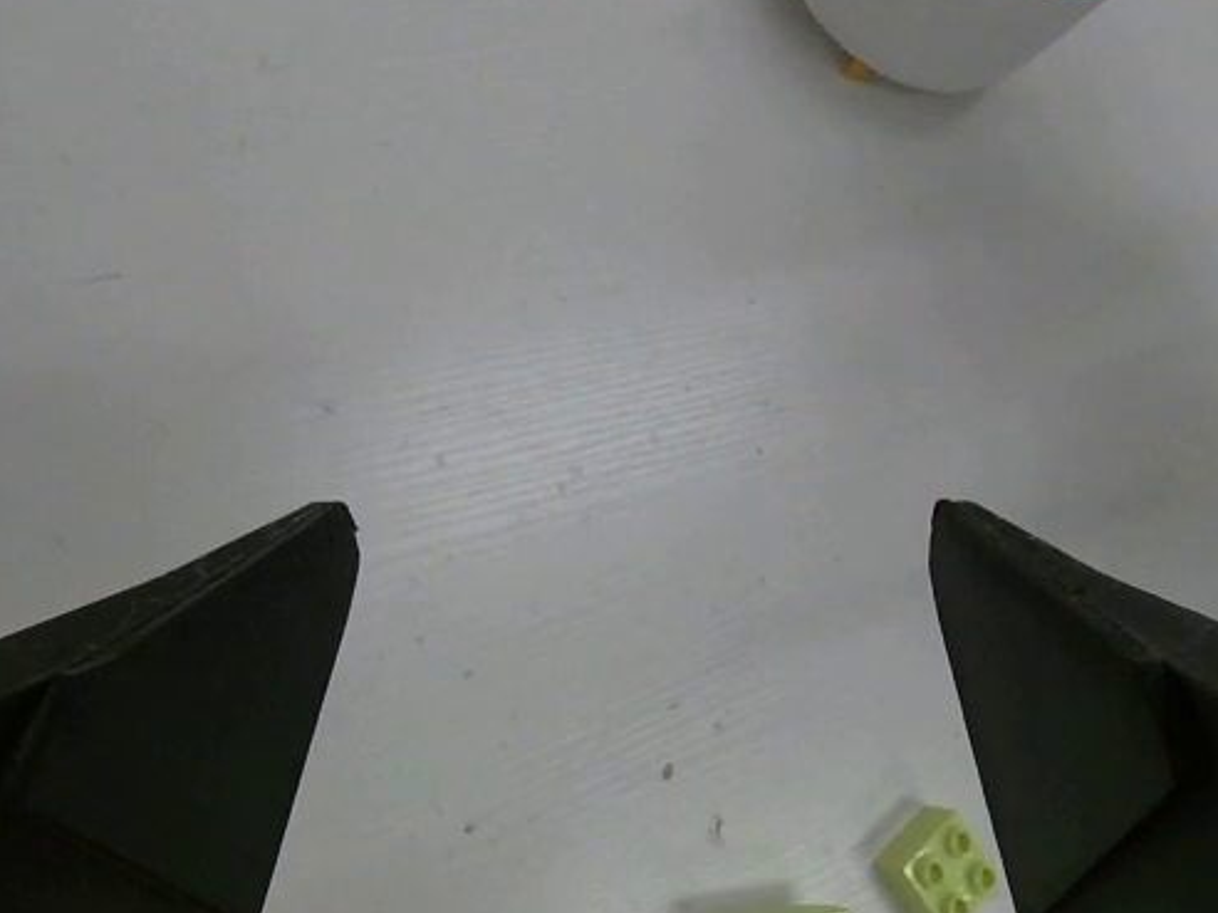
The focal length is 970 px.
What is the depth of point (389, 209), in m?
0.356
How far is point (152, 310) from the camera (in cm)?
31.7
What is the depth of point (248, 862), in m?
0.115
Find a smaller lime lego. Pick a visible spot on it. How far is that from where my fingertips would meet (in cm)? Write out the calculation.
Where the fingertips would meet: at (634, 523), depth: about 14.9 cm
Smaller lime lego: at (932, 862), depth: about 34.2 cm
Ahead = object depth - fingertip depth = 34.2 - 14.9 = 19.3 cm
Right of the fingertips: about 9.8 cm
Down from the fingertips: about 14.2 cm
Distance = sqrt(ahead^2 + right^2 + down^2) = sqrt(19.3^2 + 9.8^2 + 14.2^2) = 25.9 cm
